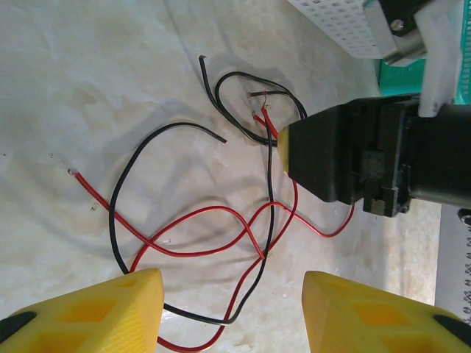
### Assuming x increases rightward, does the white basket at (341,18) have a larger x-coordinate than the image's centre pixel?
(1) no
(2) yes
(2) yes

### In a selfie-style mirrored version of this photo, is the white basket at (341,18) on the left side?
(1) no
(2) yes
(2) yes

